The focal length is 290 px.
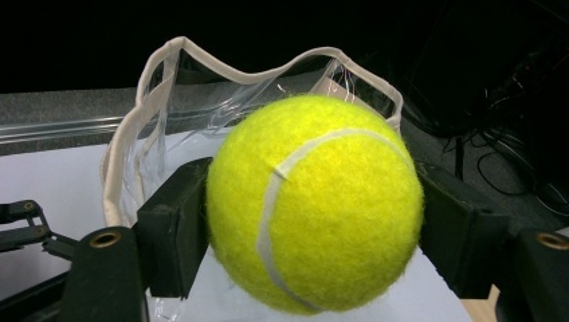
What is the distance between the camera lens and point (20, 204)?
8.92 inches

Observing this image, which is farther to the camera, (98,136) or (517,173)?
(517,173)

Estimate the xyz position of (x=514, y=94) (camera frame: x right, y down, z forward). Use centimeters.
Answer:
(123.0, -35.2, 154.3)

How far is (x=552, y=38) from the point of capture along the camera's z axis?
1335 millimetres

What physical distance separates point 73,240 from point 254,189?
0.813 ft

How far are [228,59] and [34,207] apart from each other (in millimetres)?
1166

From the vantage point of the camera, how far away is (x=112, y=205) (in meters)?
0.128

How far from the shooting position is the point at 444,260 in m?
0.070

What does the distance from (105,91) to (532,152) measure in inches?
84.63

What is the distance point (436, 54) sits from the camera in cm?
132.2

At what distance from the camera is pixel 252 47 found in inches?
50.38

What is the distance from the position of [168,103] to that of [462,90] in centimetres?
149.6

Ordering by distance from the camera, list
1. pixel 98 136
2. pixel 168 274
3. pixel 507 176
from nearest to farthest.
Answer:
pixel 168 274
pixel 98 136
pixel 507 176

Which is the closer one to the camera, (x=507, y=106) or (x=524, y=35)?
(x=524, y=35)

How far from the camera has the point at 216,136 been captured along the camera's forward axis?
0.415 m

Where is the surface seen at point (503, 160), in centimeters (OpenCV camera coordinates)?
(115.3, -0.1, 151.7)

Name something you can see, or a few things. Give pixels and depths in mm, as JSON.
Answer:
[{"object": "ball", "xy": [316, 201], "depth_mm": 52}]

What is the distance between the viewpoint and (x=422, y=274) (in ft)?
1.200
